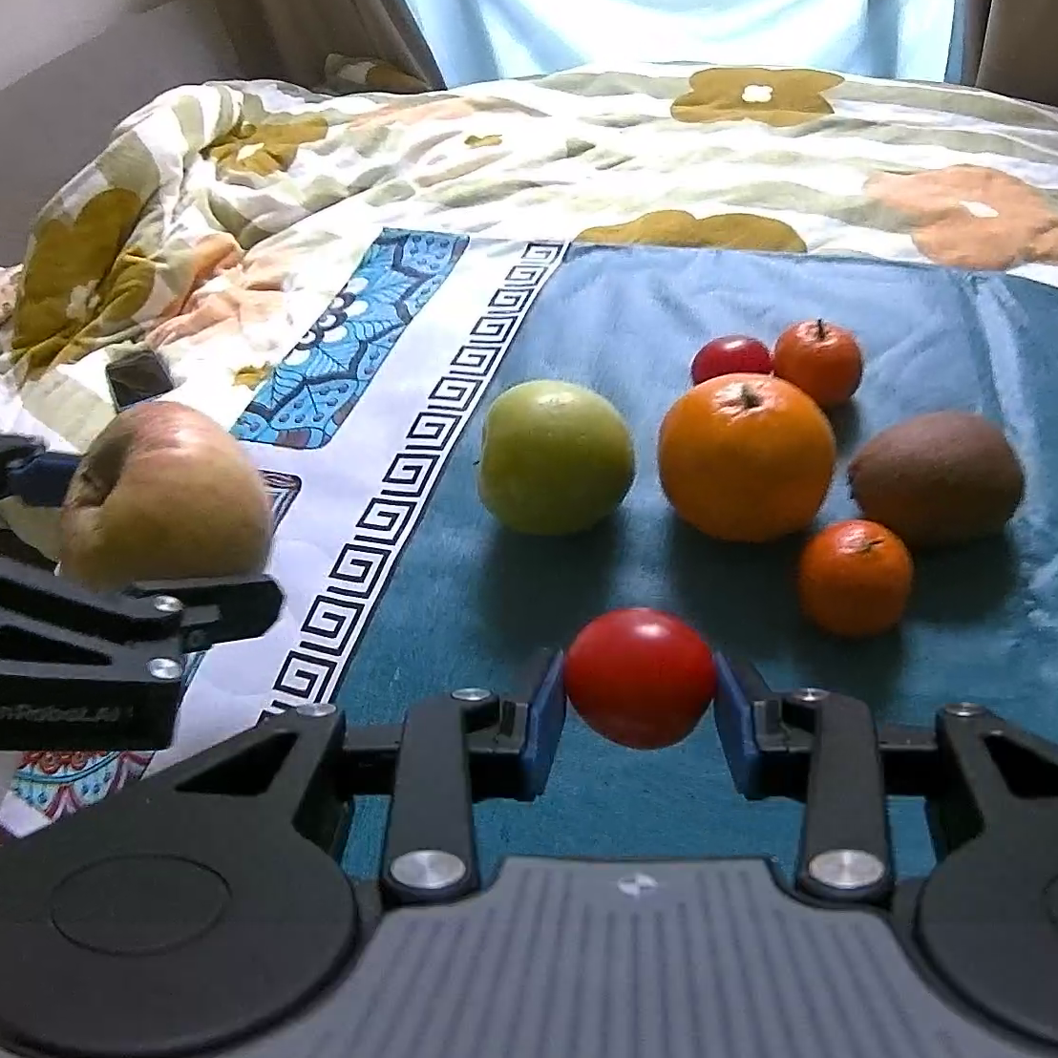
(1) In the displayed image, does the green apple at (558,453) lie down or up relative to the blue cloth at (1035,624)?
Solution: up
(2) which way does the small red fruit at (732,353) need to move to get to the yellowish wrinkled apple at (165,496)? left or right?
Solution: left
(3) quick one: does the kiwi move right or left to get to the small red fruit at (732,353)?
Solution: left
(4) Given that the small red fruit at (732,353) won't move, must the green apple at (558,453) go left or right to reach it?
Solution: right
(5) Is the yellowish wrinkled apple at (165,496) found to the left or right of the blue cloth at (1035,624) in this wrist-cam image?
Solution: left
